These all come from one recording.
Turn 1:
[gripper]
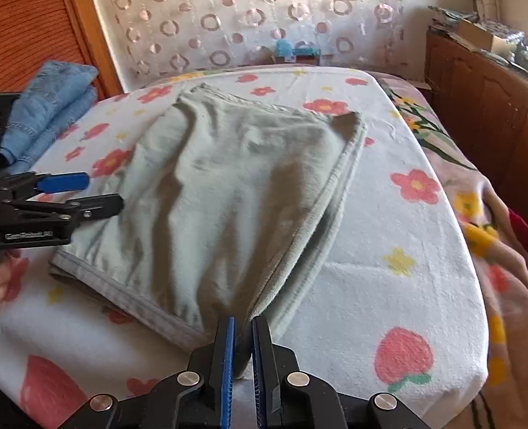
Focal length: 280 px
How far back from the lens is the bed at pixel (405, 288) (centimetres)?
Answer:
15 cm.
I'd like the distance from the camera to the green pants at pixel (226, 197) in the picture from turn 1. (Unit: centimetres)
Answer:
20 cm.
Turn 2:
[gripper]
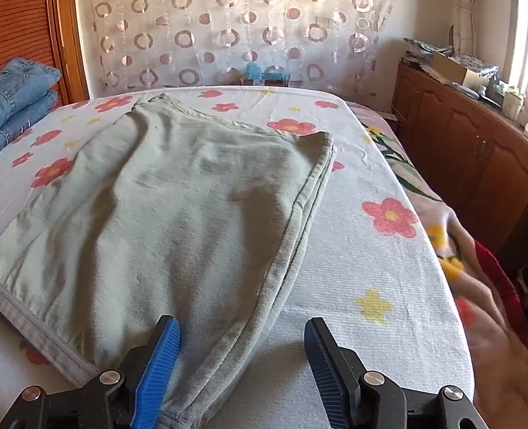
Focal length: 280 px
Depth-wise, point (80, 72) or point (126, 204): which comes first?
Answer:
Point (126, 204).
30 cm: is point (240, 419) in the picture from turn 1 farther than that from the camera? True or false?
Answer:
False.
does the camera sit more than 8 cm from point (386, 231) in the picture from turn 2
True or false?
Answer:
True.
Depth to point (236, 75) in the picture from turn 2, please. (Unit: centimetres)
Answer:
185 cm.
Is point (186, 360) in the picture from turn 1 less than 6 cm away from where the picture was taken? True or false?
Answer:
False.
